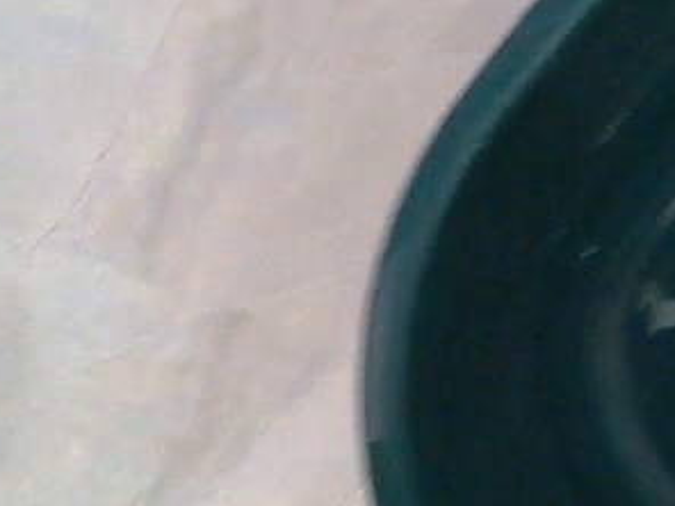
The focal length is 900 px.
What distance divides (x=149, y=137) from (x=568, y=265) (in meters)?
0.091

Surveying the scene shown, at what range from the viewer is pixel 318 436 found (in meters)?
0.172

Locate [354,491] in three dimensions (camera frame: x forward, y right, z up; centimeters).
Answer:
(16.8, 0.3, -4.5)

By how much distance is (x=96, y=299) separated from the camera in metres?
0.194

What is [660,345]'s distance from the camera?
5.68 inches

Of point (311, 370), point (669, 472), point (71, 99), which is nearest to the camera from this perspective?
point (669, 472)

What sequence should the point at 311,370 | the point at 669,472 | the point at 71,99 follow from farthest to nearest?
the point at 71,99 > the point at 311,370 > the point at 669,472

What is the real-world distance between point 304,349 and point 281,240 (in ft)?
0.070

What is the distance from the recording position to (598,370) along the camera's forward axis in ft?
0.485

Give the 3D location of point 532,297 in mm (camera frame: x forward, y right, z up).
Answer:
(145, 32, -7)

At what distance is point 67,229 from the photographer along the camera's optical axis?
0.647 ft

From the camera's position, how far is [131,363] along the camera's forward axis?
0.190m

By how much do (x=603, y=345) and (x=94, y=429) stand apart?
10.8cm

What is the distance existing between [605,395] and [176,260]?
8.9 centimetres

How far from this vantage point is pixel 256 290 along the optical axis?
17.8 centimetres

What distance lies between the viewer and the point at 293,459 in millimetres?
174

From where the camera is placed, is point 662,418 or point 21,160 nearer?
point 662,418

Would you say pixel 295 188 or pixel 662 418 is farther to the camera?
pixel 295 188

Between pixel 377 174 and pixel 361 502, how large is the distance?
0.202 feet

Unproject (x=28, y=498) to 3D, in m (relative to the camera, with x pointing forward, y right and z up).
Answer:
(0.201, -0.066, -0.053)

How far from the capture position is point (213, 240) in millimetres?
182

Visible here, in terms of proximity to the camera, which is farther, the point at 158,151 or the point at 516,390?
the point at 158,151

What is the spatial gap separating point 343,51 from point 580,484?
0.090m
